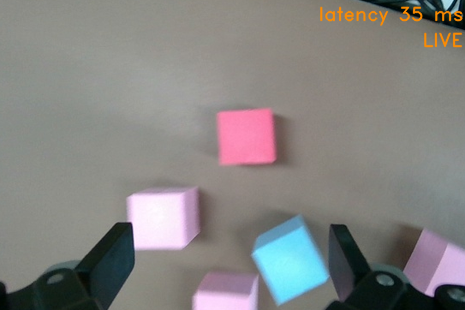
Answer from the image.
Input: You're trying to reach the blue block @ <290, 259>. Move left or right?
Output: Right, I think.
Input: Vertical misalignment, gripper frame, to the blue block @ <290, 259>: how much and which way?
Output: I'd say 10.6 cm down.
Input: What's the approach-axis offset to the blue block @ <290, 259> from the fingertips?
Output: 18.0 cm from the fingertips.
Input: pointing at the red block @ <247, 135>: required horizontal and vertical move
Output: 0.5 cm to the right and 2.4 cm up in the tool frame.
